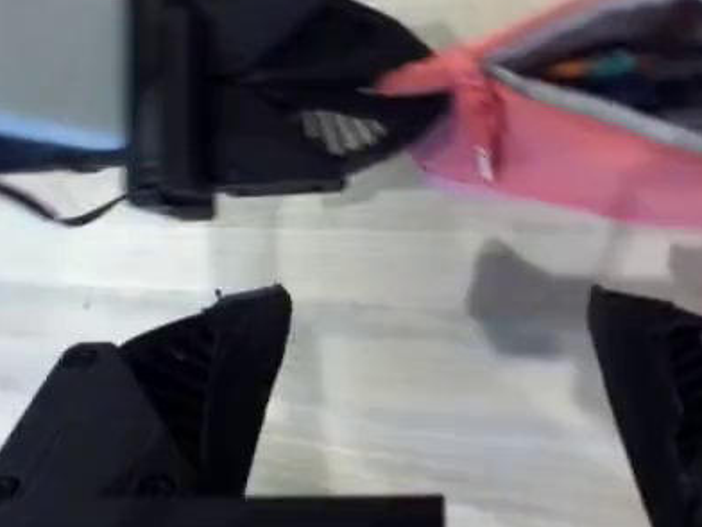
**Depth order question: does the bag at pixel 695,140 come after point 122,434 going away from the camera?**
yes

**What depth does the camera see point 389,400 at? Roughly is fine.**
about 40 centimeters

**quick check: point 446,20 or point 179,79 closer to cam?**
point 179,79

